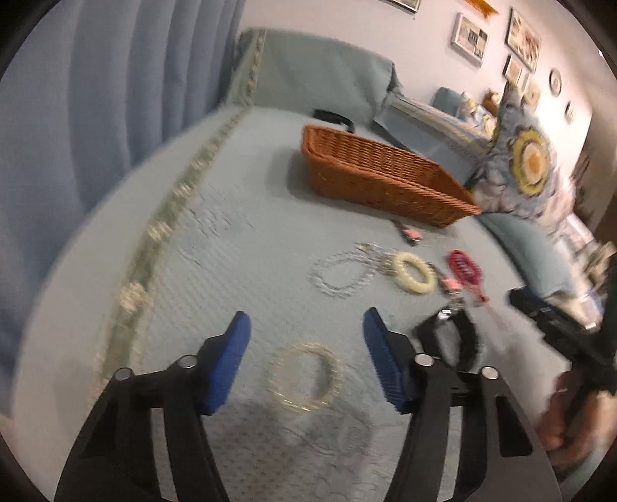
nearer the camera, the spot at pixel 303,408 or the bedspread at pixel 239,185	the spot at pixel 303,408
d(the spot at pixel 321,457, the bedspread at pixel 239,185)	30.9cm
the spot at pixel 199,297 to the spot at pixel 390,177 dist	25.0cm
